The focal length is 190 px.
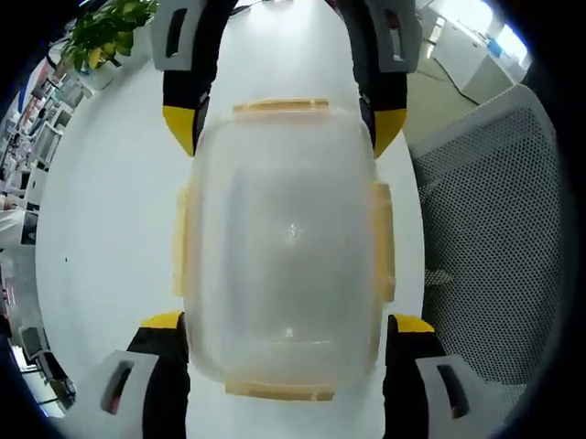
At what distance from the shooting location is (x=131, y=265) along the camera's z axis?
0.170 metres

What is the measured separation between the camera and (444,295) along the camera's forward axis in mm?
155

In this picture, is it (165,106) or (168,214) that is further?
(168,214)

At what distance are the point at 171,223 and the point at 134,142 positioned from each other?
0.569 feet

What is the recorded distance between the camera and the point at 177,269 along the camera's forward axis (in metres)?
0.164

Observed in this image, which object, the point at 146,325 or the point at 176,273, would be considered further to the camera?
the point at 176,273

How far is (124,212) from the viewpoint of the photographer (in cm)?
18.3

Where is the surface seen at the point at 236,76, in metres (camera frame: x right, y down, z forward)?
(-0.076, -0.213, 0.207)

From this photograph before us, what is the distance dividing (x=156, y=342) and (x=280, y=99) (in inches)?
9.59

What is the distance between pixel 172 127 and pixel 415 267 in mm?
221

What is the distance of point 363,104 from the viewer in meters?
0.093

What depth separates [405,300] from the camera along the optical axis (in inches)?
5.86

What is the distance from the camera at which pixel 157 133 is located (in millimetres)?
199

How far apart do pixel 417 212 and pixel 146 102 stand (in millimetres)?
441

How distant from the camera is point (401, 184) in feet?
0.548

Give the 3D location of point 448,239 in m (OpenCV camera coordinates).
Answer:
(0.168, 0.014, 0.156)

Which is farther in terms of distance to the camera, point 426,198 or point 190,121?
point 426,198
